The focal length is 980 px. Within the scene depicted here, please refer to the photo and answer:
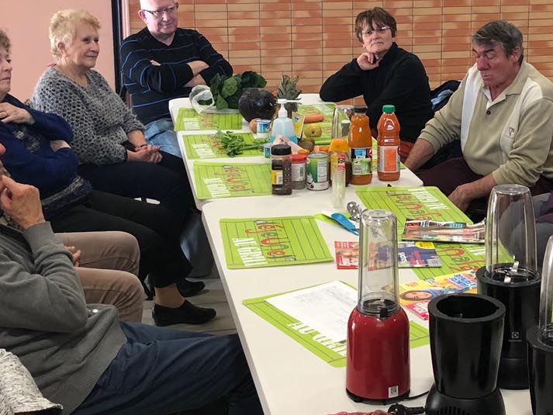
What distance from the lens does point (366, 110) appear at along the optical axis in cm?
499

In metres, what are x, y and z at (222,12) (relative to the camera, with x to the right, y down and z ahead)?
(-0.40, -1.48, 7.38)

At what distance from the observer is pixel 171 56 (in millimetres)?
5397

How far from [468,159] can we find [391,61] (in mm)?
1054

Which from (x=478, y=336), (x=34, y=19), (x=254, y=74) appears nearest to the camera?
(x=478, y=336)

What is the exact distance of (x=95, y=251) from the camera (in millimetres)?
3503

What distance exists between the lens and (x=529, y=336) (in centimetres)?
185

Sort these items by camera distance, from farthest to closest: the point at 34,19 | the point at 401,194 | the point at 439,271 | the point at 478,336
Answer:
the point at 34,19
the point at 401,194
the point at 439,271
the point at 478,336

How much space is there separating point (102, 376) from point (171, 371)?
0.17 m

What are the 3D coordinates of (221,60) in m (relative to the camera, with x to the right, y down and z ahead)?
(-0.31, -0.84, 5.58)

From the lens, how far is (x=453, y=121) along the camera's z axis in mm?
4348

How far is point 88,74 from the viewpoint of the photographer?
14.9ft

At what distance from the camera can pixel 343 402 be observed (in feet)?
6.20

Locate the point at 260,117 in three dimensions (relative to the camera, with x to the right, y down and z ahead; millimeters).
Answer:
(-70, -398, 4309)

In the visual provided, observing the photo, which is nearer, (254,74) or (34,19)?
(254,74)

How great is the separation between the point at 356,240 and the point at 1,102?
168 cm

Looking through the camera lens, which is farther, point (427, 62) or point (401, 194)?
point (427, 62)

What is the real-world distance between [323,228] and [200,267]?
70.4 inches

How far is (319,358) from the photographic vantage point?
2080mm

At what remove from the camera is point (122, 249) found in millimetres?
3532

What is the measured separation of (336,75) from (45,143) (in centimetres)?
182

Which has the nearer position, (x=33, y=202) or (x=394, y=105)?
(x=33, y=202)

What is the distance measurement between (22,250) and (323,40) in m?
5.28
